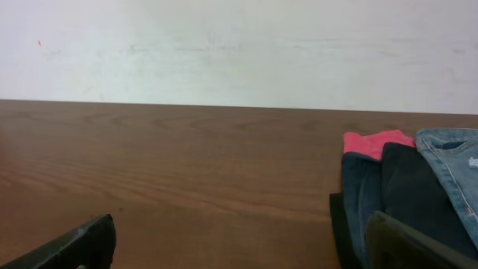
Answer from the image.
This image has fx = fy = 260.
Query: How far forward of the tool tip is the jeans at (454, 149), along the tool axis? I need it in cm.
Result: The jeans at (454, 149) is 25.1 centimetres ahead.
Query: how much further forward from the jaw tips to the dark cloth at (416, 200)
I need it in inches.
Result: Estimated 6.1 inches.
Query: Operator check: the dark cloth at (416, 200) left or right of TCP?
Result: Should be right.
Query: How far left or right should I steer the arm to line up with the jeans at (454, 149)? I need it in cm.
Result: Just about 30.5 centimetres right.
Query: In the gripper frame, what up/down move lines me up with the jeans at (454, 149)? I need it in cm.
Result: Go 8.9 centimetres down.
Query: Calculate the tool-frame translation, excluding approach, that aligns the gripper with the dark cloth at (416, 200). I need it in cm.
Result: It's 19.4 centimetres right and 10.4 centimetres down.
